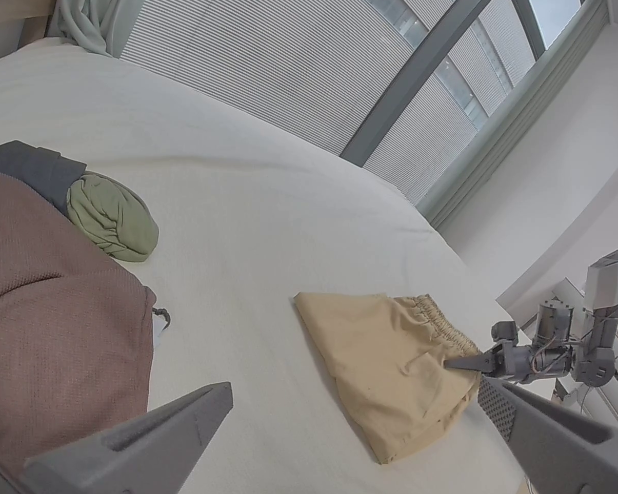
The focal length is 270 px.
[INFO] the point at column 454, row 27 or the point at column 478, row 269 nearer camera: the point at column 454, row 27
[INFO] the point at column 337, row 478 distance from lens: 210 millimetres
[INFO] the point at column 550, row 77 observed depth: 1254 millimetres
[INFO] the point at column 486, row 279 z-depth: 1788 millimetres
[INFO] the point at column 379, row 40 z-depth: 1146 millimetres
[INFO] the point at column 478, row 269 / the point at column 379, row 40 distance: 1757 millimetres
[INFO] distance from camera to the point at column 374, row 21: 1068 millimetres
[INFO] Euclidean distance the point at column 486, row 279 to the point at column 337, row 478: 2083 millimetres
